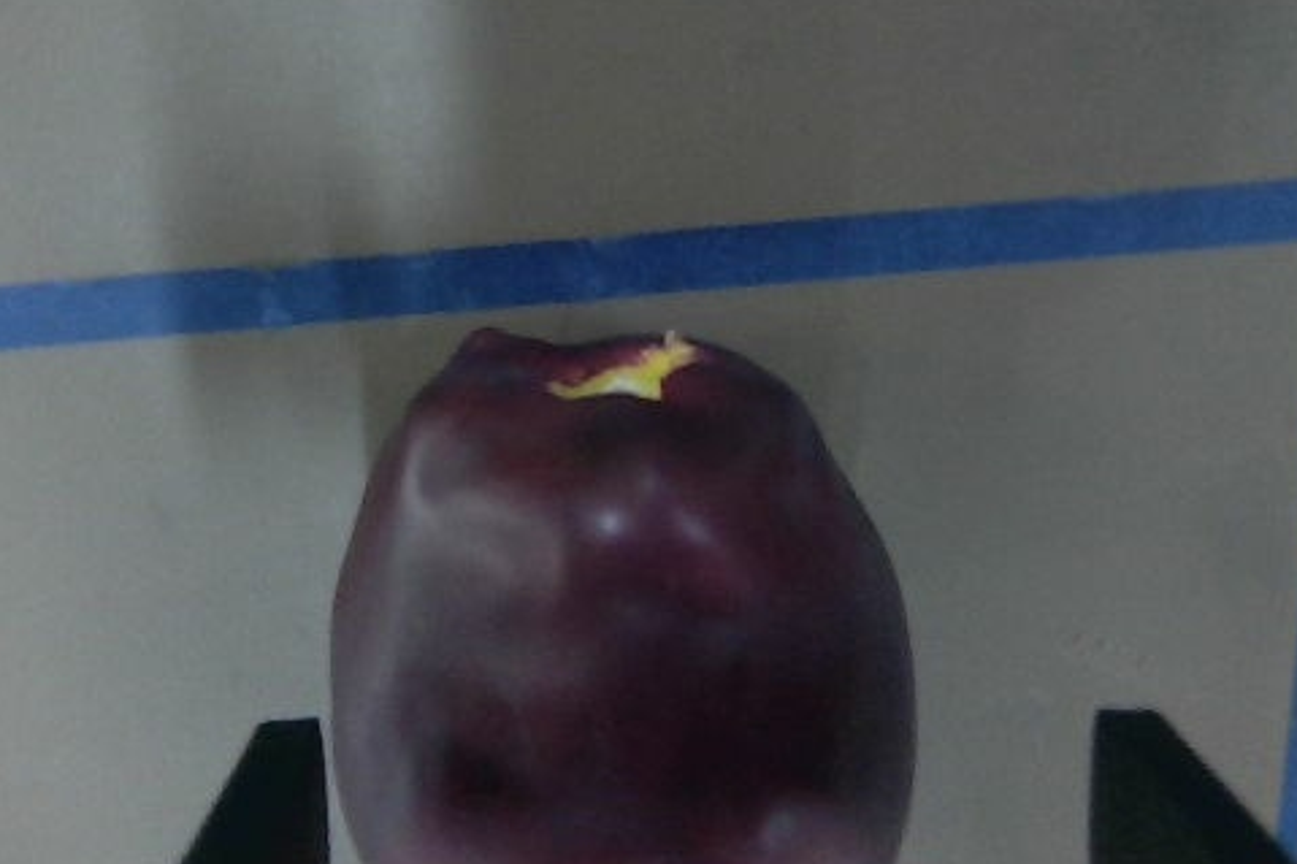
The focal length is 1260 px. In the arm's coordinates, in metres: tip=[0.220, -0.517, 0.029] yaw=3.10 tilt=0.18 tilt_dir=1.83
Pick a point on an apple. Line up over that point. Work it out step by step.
Apple: at (624, 681)
Where the gripper would land: (700, 742)
Error right in the picture ~ -0.011 m
Error up in the picture ~ 0.014 m
Picture right, in the arm's axes = (cos(yaw), sin(yaw)) = (cos(3.10), sin(3.10)) = (-0.999, 0.042)
Picture up, in the arm's axes = (-sin(yaw), cos(yaw)) = (-0.042, -0.999)
Move = error right * picture right + error up * picture up = -0.011 * (-0.999, 0.042) + 0.014 * (-0.042, -0.999) = (0.010, -0.014) m
New position = tip + move = (0.220, -0.517) + (0.010, -0.014) = (0.230, -0.531) m
Distance to move = sqrt(0.010**2 + (-0.014)**2) = 0.017 m
Lined up before moving (within 0.02 m)? 0.017 < 0.02, so yes
